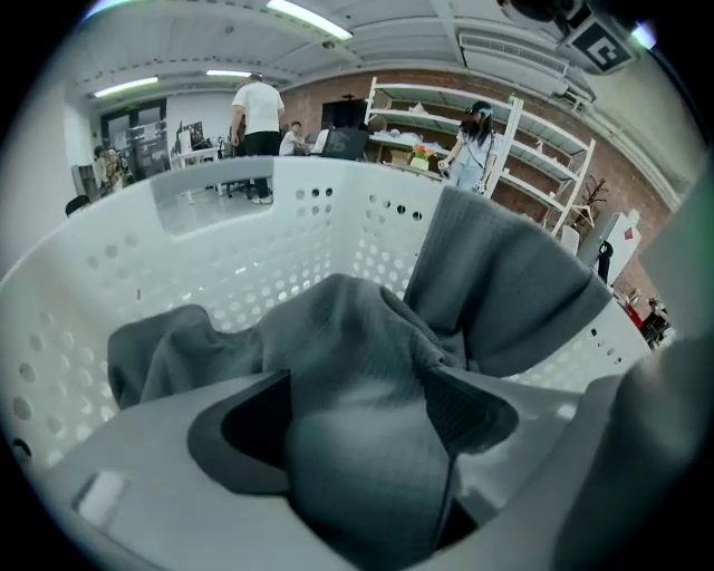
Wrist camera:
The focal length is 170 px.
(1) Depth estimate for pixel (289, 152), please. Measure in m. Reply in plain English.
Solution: It's 2.65m away.
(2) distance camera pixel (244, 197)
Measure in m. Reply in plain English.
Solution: About 1.96m.
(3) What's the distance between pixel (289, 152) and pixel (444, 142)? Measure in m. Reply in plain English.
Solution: Around 2.80m.
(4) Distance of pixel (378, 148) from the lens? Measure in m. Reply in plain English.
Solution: It's about 2.51m away.
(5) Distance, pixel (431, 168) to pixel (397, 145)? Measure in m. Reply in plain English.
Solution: 0.64m
